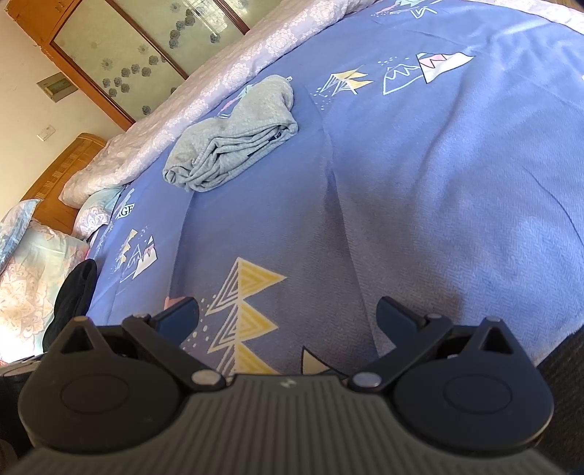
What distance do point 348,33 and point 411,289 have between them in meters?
0.702

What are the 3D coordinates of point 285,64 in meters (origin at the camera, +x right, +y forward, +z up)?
(-0.012, 0.663, 0.491)

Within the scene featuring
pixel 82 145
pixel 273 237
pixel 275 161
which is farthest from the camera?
pixel 82 145

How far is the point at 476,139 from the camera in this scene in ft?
0.581

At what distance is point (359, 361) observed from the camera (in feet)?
0.471

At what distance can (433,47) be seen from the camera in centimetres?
29.9

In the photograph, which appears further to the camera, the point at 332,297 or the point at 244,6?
the point at 244,6

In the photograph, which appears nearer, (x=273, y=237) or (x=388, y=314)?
(x=388, y=314)

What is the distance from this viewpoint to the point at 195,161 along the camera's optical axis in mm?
401

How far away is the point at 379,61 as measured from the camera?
0.361 meters

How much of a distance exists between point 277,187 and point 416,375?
272 mm

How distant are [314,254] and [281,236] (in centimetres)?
4.9

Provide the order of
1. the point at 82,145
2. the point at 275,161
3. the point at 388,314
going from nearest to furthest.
the point at 388,314
the point at 275,161
the point at 82,145

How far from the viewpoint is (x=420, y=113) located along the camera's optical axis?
23.9 cm

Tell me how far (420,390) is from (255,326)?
167 millimetres

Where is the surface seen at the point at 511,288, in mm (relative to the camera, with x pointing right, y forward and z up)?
(121, 112, -27)

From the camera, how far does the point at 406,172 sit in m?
0.205

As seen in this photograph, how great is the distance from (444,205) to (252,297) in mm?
168

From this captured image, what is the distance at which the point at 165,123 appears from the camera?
2.907 feet

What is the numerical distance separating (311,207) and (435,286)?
0.448ft

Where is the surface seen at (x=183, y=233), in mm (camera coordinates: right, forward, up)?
(-161, 392, 8)

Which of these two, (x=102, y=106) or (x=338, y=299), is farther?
(x=102, y=106)

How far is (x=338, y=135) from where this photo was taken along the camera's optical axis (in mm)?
295
